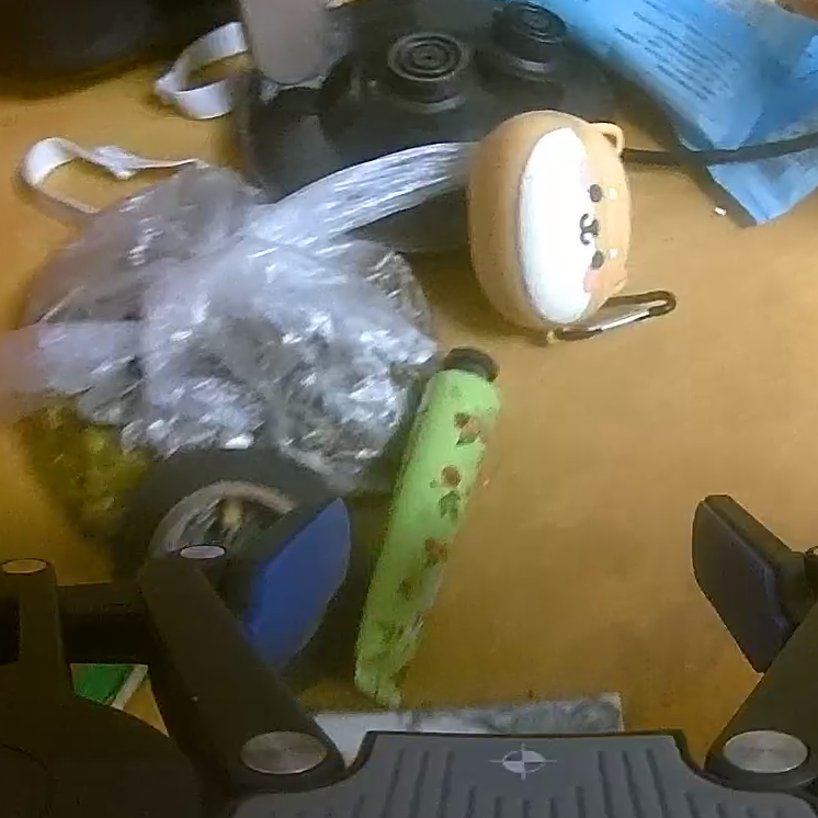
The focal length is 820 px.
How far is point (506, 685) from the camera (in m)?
0.21
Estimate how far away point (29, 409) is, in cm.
20.3
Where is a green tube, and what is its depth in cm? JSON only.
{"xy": [452, 427], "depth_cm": 22.3}
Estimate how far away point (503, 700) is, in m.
0.21
